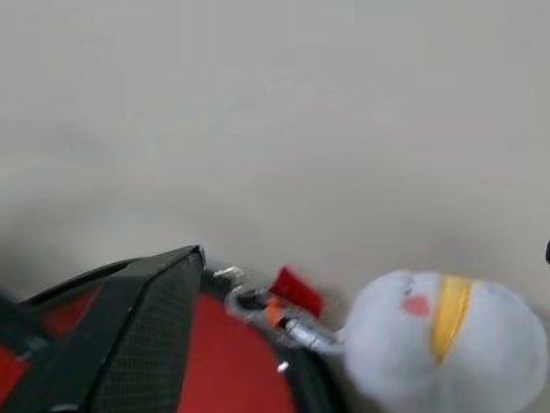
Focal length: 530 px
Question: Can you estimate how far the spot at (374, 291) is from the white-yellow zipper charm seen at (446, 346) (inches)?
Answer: 1.2 inches

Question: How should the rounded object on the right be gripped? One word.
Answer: Gently

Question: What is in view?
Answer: A white plush charm with a yellow band, a metal clasp, a small red tag, and a red and black item behind a dark textured part are in view.

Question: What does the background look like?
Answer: It is a plain light grey surface.

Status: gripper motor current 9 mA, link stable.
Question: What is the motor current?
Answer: The gripper motor current is 9 mA.

